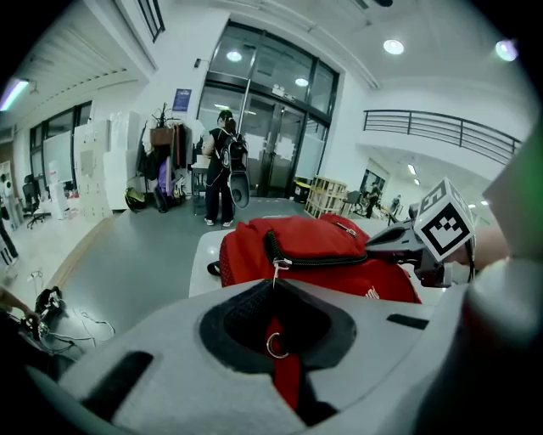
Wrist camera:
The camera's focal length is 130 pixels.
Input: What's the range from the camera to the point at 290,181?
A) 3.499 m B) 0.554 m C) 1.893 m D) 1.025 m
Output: A) 3.499 m
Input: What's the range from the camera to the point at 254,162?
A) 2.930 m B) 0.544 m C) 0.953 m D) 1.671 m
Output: A) 2.930 m
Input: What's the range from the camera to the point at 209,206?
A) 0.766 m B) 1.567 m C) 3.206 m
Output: B) 1.567 m
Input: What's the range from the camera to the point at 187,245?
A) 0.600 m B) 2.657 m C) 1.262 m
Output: C) 1.262 m
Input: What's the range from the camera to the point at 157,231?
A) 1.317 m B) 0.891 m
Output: A) 1.317 m
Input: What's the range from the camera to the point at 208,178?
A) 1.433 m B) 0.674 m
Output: A) 1.433 m
